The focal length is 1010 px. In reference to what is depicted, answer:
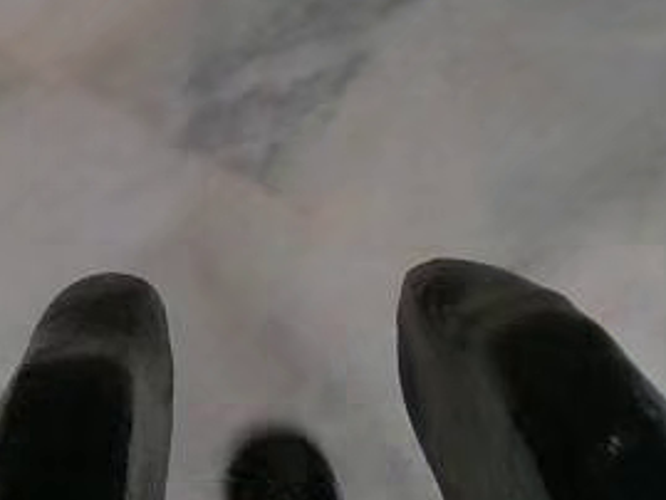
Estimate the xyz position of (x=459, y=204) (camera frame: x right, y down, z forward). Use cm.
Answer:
(7.9, -2.9, 65.9)

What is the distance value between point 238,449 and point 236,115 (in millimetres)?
219

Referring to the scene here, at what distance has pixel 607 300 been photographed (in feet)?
2.13

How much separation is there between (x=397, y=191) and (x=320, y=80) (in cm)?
9.1

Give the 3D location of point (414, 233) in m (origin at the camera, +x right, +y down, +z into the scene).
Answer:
(0.050, -0.010, 0.657)

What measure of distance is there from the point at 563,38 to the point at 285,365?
0.28 meters

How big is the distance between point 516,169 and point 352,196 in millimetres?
105

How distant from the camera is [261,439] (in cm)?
64.1

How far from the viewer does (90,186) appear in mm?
660

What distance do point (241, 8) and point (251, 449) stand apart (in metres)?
0.29

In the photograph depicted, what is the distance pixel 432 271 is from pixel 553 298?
1.8cm

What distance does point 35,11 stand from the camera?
2.247 feet

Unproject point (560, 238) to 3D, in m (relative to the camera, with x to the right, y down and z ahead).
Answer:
(0.140, -0.007, 0.655)

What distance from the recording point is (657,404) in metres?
0.07

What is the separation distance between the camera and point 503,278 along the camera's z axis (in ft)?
0.31

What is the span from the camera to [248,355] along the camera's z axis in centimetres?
64.7

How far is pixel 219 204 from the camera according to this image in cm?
65.9

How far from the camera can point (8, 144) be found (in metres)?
0.67
